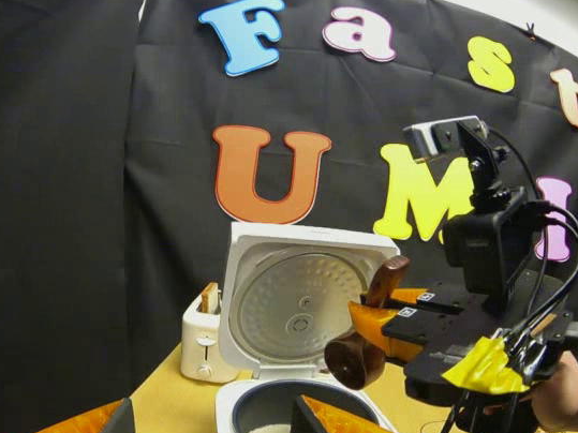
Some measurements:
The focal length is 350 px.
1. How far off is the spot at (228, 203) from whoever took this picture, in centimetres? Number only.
90.5
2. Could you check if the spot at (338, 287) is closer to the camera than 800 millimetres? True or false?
True.
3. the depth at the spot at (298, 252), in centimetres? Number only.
40.0
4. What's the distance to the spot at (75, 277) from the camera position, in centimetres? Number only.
70.9
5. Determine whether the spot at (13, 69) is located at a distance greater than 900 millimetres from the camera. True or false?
False.
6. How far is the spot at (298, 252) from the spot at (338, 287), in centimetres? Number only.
8.8
